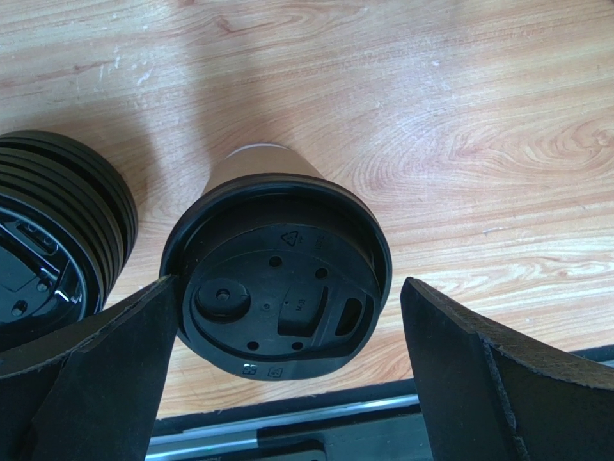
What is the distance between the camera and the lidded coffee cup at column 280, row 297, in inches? Estimated at 5.4 in.
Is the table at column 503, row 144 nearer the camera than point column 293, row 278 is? no
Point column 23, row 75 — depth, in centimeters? 20.2 cm.
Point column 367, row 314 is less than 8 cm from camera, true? no
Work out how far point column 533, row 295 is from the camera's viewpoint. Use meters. It's roughly 0.292 m from the lens.
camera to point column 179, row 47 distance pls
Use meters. The camera is 0.203 m from point column 179, row 47.
